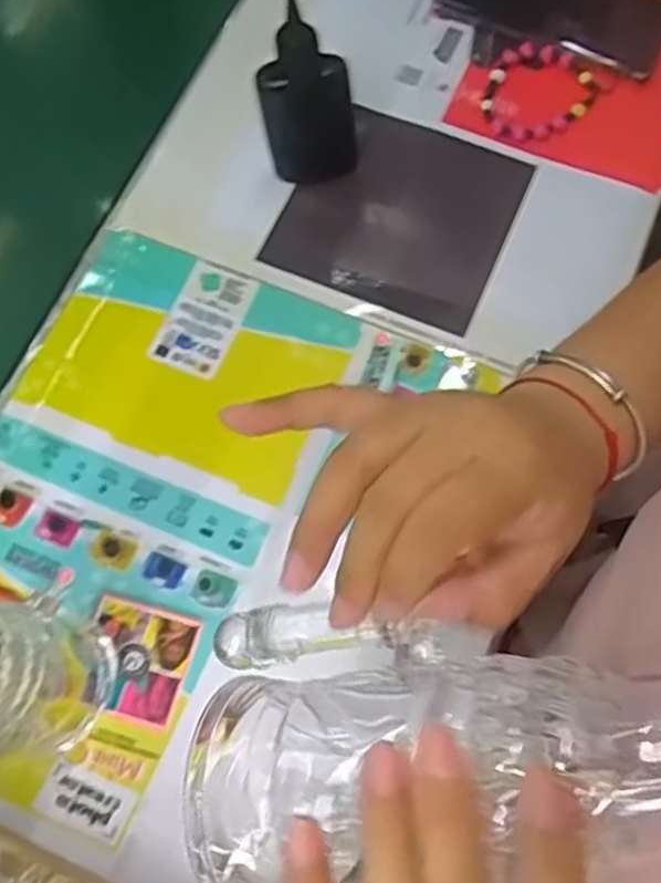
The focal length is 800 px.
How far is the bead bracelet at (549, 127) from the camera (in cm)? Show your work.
Opposite edges: (482, 92), (600, 92)
True size ≈ 8.2 cm
Size in the image = 600 - 482 = 118 px
Distance from the camera = focal length · true size / size in the image = 800 · 8.2 / 118 = 55.6 cm
